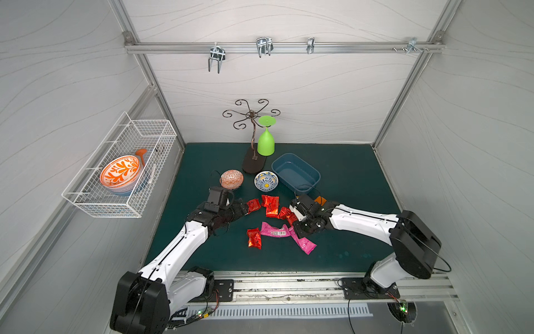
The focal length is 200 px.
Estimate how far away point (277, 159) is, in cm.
108.7
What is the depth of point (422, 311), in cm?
71.7
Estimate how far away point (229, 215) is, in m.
0.723
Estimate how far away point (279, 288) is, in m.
0.766
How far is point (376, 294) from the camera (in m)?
0.665
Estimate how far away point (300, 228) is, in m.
0.773
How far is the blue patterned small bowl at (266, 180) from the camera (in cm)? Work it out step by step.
Real size ≈ 12.8 cm
Endpoints: (253, 180), (279, 180)
Size in the image = 279 - 253 = 26 px
Depth = focal length × real size / size in the image = 200 × 12.8 / 26 = 98.5 cm
